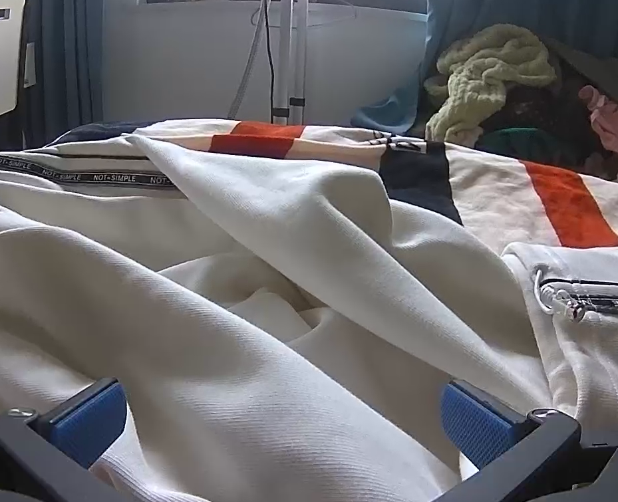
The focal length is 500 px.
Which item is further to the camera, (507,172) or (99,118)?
(99,118)

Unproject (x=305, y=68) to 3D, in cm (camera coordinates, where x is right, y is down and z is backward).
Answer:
(-0.7, -62.9, -164.7)

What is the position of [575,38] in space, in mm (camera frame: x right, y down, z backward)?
(965, -768, -1504)

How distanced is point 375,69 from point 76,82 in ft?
3.571

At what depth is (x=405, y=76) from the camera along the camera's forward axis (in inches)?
65.50

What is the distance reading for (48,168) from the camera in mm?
427

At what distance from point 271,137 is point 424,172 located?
8.13 inches

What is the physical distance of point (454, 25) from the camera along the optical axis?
1495mm

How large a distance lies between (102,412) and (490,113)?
53.78 inches

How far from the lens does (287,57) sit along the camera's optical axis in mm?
1606

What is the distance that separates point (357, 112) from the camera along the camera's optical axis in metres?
1.568

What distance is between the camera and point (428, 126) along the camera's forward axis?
4.612 ft

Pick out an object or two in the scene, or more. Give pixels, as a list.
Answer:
- white sweatpants [161, 267]

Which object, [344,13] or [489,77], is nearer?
[489,77]

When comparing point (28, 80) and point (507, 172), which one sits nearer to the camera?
point (507, 172)

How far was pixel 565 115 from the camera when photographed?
49.87 inches

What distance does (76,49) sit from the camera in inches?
62.44

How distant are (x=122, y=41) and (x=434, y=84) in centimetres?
112.8
